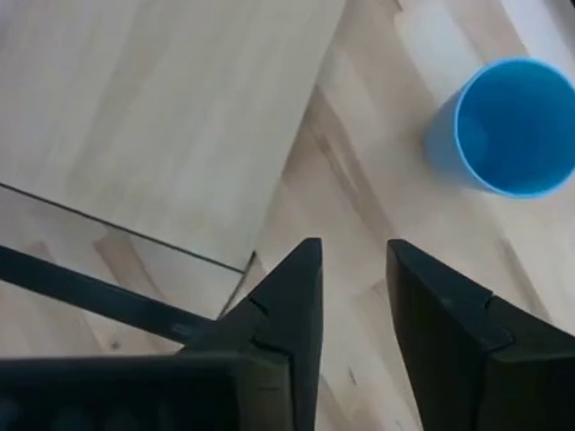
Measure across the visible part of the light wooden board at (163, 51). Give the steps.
Physical size ≈ 19.1 cm
Opposite edges: (24, 0), (304, 104)
Size in pixels = √((304 − 24)² + (104 − 0)²) = 299 px
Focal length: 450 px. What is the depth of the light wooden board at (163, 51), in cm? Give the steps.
Depth = focal length × physical size ÷ size in pixels = 450 × 19.1 ÷ 299 = 28.7 cm
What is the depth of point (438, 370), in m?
0.08
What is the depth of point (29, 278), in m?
0.15
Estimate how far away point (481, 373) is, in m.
0.06
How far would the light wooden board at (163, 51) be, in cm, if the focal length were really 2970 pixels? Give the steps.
Depth = focal length × physical size ÷ size in pixels = 2970 × 19.1 ÷ 299 = 189.7 cm
